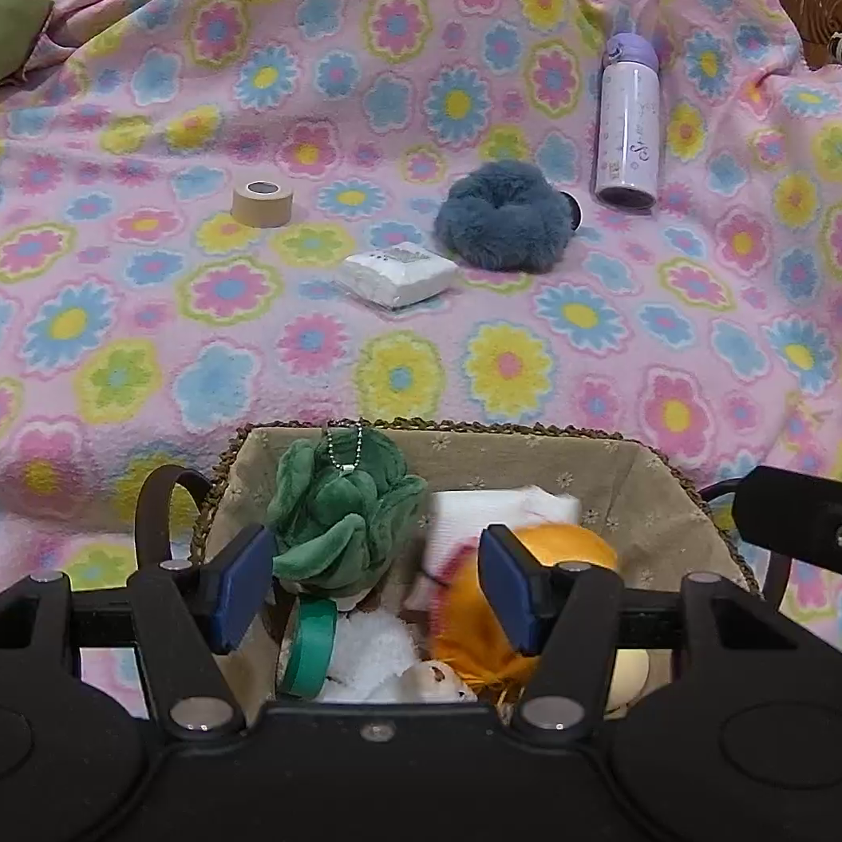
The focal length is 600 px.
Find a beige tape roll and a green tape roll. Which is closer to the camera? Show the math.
Beige tape roll: pixel (261, 205), depth ≈ 43.4 cm
Green tape roll: pixel (313, 646), depth ≈ 23.6 cm
Comparison: 23.6 < 43.4
Closer to the camera: green tape roll
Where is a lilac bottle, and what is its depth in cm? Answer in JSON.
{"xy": [630, 119], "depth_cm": 50.4}
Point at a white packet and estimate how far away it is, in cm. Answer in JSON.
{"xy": [397, 274], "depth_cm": 35.5}
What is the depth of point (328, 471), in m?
0.27
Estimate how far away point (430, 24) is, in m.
0.50
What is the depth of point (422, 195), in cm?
51.7
